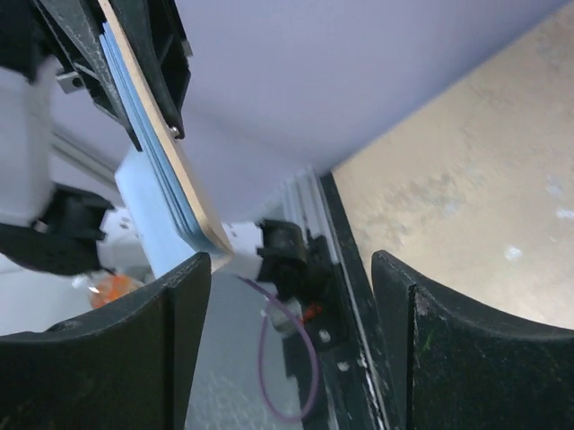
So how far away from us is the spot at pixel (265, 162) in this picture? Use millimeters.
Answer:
Close to 737 millimeters.
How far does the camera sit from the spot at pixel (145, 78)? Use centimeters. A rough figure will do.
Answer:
Somewhere near 16 centimeters.
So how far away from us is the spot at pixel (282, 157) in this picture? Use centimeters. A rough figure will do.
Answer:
The camera is 73 centimeters from the spot at pixel (282, 157).
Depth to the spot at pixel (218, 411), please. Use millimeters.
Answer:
Around 566 millimeters.
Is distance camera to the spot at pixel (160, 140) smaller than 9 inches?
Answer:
Yep
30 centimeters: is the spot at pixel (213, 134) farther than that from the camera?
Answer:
Yep
